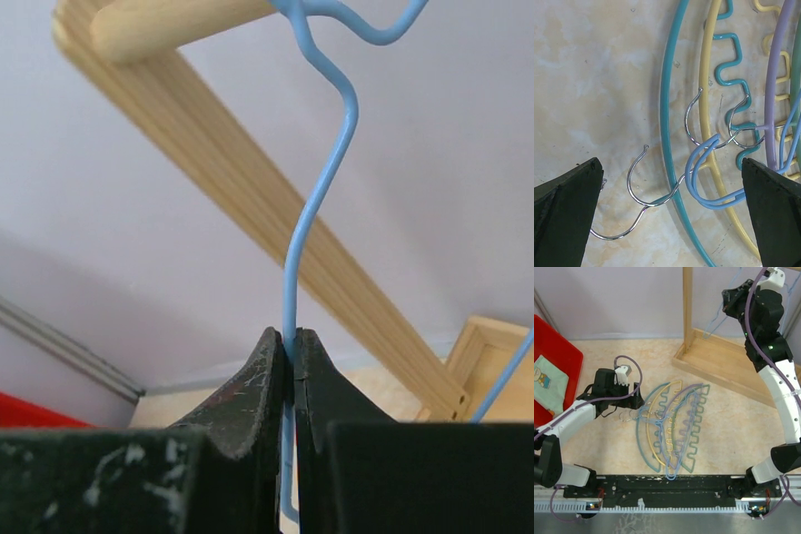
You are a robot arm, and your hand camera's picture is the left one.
viewer distance to the surface at (93, 107): 0.52 m
the surface at (150, 368) z distance from camera: 0.97 m
the surface at (521, 235)/the surface at (143, 197) farther from lens: the surface at (143, 197)
farther of the surface at (491, 335) and the surface at (520, 196): the surface at (491, 335)
distance camera to the surface at (460, 330): 0.67 m
